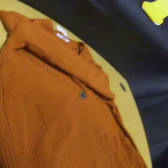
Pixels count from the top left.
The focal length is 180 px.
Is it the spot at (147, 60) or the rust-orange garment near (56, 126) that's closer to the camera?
The rust-orange garment near (56, 126) is in front.
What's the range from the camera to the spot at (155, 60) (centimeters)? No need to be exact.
The spot at (155, 60) sits about 86 centimeters away.
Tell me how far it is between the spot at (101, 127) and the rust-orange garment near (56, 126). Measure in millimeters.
They're about 147 millimeters apart.
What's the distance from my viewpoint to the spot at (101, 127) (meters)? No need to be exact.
The spot at (101, 127) sits about 0.37 meters away.
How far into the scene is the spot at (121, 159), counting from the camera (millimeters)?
374 millimeters, roughly.
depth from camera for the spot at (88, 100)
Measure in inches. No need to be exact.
15 inches or so.
